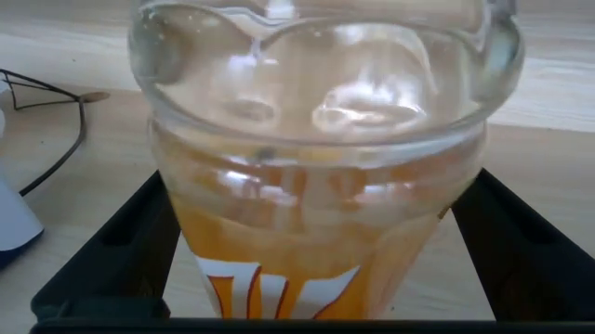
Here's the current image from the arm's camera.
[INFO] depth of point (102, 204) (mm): 279
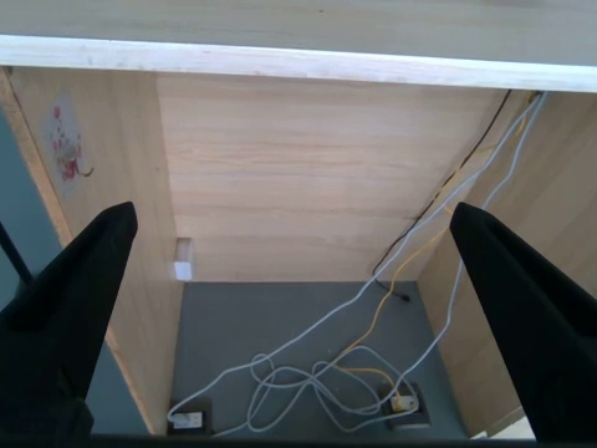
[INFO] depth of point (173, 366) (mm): 1081
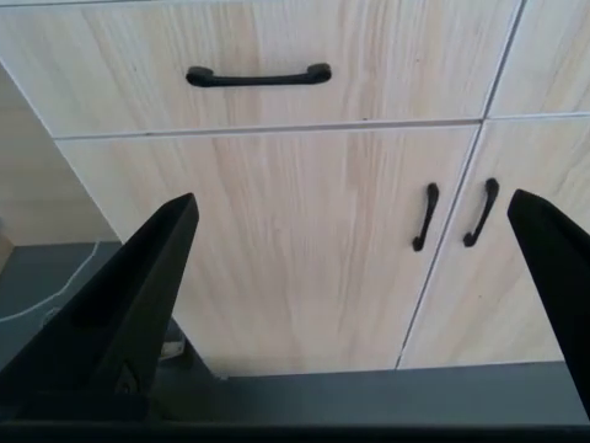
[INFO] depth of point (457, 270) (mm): 662
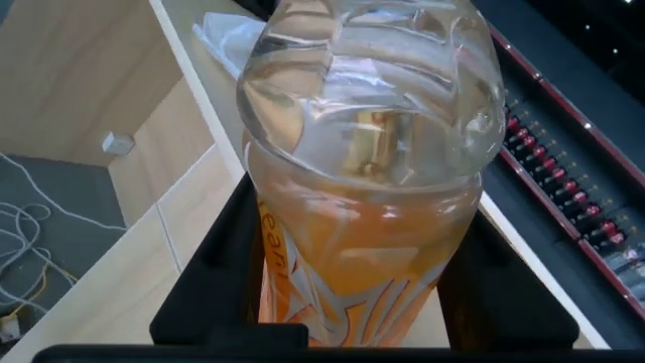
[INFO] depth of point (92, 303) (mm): 532
